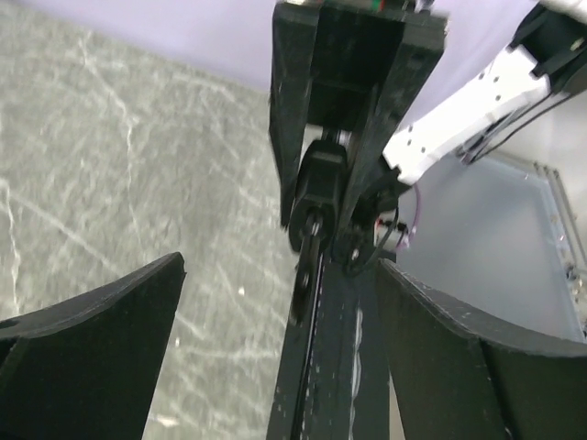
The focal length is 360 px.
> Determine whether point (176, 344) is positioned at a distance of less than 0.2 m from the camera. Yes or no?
No.
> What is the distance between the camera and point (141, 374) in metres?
0.110
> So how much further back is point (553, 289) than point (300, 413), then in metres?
0.234
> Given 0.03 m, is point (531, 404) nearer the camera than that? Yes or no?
No.
